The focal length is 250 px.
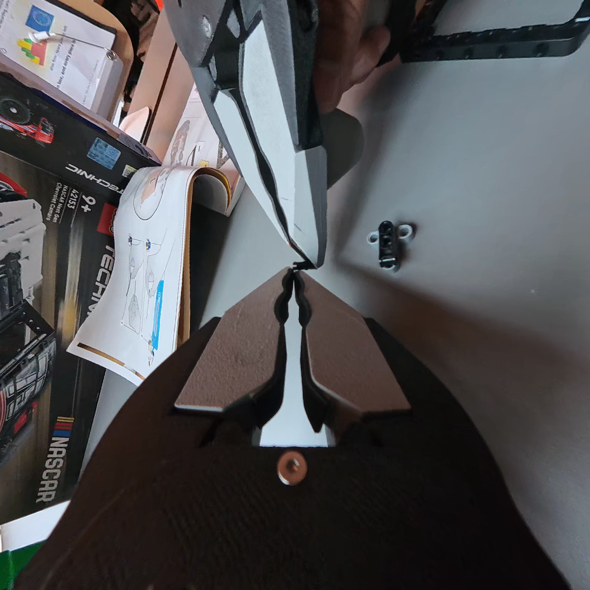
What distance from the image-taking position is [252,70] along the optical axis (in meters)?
0.097

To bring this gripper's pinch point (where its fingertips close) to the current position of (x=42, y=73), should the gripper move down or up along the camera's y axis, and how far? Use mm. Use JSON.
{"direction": "up", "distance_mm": 284}

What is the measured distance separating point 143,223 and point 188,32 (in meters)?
0.189

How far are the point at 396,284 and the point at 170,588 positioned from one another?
0.131 meters

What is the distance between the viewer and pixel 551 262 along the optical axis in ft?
0.327

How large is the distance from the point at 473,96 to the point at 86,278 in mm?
407

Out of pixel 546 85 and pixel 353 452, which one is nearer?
pixel 353 452

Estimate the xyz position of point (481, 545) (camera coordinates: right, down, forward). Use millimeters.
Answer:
(31, 41, 41)

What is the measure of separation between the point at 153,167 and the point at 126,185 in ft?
0.229

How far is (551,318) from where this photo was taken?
3.80 inches

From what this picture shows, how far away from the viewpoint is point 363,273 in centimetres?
14.6

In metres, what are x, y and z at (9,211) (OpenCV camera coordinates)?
(-0.296, -0.087, 0.257)

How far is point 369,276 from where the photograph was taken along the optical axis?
14.3cm

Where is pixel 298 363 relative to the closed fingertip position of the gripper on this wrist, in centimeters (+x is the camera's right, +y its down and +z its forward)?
(0.2, 5.9, 0.7)

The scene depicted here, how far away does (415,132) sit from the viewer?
14.3 centimetres

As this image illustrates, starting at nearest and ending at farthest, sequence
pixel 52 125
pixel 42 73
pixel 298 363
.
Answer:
pixel 298 363 → pixel 52 125 → pixel 42 73

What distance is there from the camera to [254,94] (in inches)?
4.05

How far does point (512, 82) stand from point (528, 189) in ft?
0.189

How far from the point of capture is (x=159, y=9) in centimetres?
210.4

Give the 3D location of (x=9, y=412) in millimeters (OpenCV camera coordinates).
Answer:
(-305, 126, 265)

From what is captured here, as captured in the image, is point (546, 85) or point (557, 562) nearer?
point (557, 562)

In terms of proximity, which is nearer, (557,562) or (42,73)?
(557,562)

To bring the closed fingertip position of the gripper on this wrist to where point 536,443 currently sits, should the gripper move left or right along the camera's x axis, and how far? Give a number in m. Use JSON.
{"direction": "right", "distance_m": 0.090}

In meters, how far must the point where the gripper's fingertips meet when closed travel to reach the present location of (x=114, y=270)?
0.293

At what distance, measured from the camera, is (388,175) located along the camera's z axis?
0.487ft

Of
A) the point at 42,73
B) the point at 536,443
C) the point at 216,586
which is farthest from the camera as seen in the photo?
the point at 42,73

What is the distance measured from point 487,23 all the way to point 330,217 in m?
0.125
